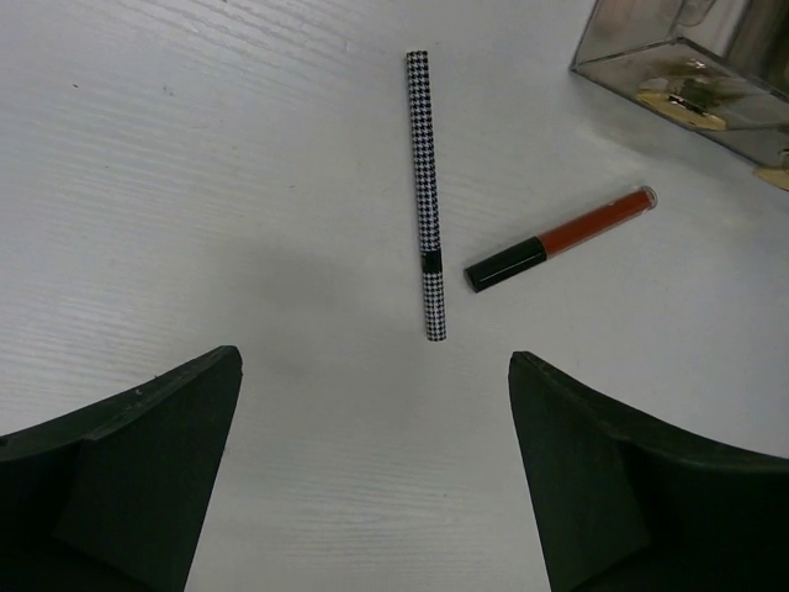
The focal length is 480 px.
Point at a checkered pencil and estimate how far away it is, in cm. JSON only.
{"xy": [417, 67], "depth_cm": 19.9}
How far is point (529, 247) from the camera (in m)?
0.230
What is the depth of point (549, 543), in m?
0.110
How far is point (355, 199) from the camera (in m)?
0.212
